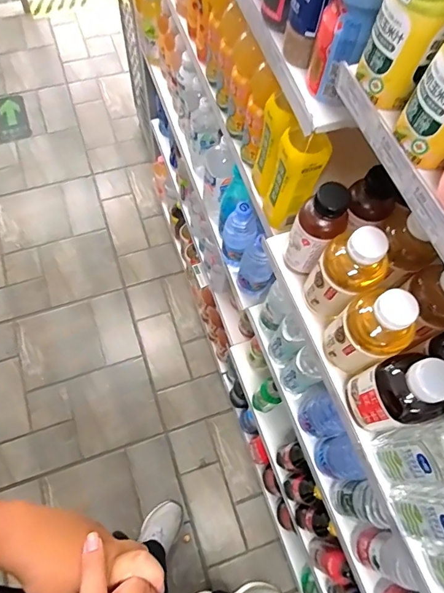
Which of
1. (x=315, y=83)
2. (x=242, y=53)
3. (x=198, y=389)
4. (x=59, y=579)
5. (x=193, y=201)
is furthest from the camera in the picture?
(x=198, y=389)

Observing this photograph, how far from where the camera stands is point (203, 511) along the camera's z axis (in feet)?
4.54

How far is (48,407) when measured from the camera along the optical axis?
1476 mm

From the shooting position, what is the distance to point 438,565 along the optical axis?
16.84 inches

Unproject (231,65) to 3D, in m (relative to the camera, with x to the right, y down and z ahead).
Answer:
(0.016, -0.379, 0.672)

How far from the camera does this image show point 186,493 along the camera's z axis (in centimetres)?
137.8

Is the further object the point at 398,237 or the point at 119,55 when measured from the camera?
the point at 119,55

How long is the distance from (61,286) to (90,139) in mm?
779

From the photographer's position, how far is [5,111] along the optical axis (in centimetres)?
199.4

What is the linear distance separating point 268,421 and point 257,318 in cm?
34.4

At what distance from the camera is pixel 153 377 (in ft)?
5.04

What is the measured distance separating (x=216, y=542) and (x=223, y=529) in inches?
1.81

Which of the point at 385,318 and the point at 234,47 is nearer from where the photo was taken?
the point at 385,318

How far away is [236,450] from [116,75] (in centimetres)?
193.3

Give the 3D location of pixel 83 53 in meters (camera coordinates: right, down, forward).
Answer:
(-0.748, -1.305, 2.196)

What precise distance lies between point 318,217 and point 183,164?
83.9cm

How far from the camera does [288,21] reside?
446mm

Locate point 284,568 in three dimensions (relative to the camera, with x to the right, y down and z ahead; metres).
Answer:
(0.209, 0.904, 1.334)

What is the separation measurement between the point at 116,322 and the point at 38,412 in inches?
16.91

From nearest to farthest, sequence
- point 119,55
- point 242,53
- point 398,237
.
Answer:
point 398,237, point 242,53, point 119,55

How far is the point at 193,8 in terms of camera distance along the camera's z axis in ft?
2.61

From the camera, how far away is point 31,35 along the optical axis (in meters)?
2.15

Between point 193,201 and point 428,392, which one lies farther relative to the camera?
point 193,201
